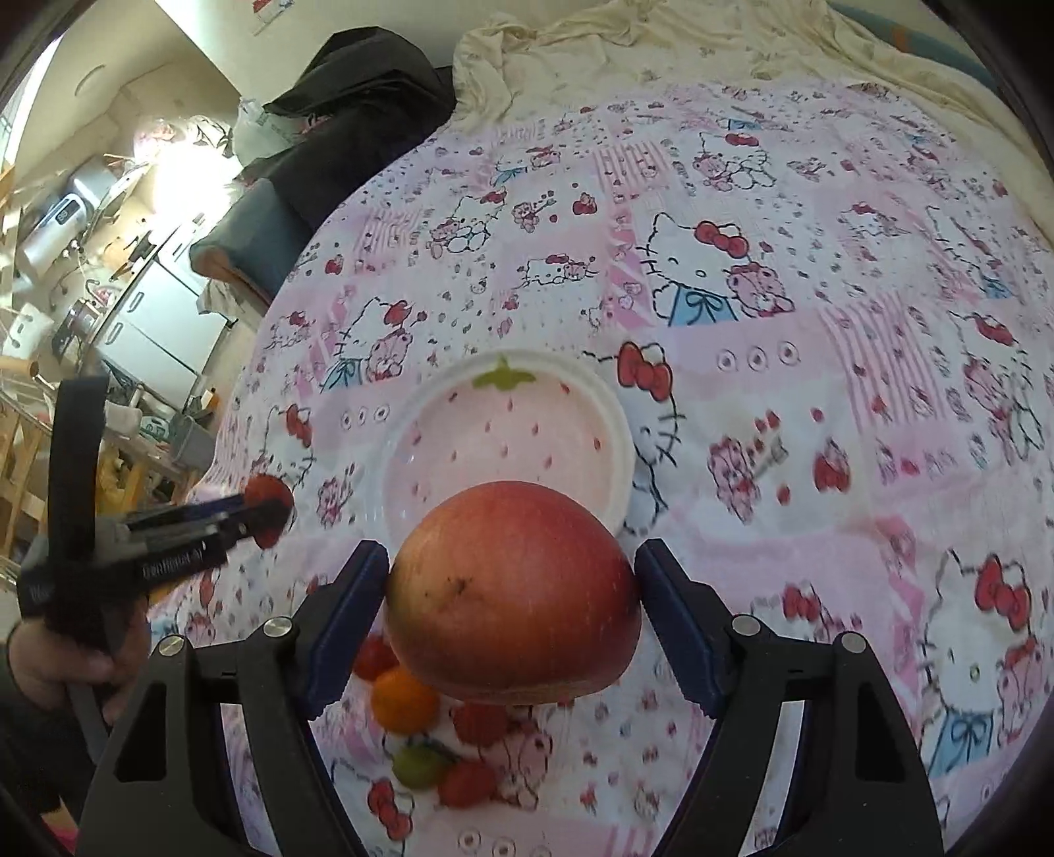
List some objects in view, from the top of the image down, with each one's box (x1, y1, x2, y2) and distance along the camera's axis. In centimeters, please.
- pink strawberry plate: [366, 350, 634, 553], 29.5 cm
- orange fruit: [371, 666, 440, 735], 18.8 cm
- green lime: [392, 745, 453, 790], 17.1 cm

